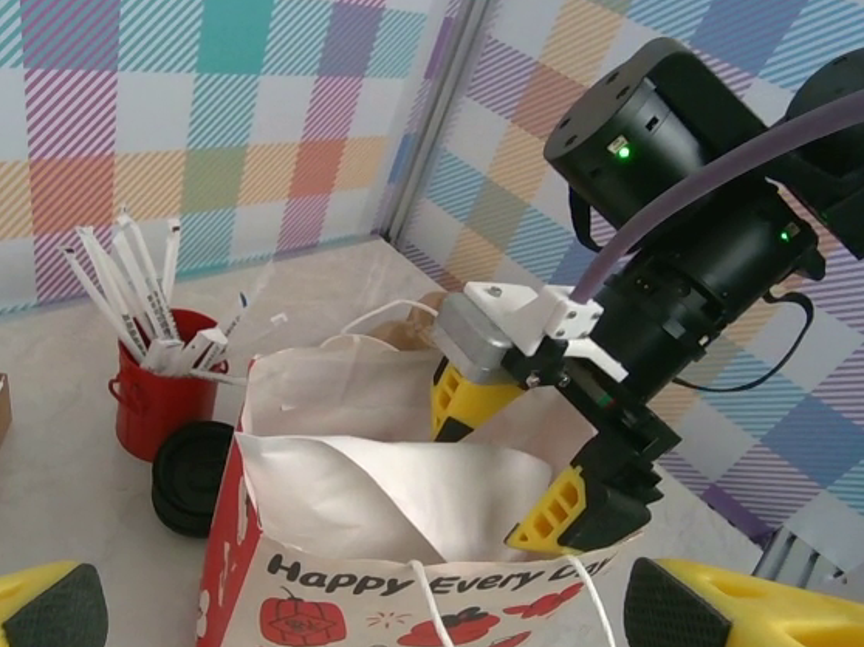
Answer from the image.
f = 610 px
Query: Find: distance between gripper tips and the bag seen at column 369, row 632.
Options: 45.5 inches | 5.1 inches | 10.6 inches | 21.9 inches
Result: 10.6 inches
